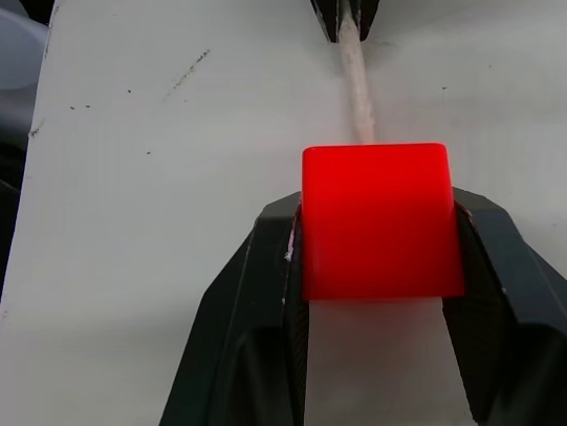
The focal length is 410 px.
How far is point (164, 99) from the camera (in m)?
0.11
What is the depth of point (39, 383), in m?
0.09
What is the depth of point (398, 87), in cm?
11.0
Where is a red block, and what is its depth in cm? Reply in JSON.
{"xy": [378, 220], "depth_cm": 7.7}
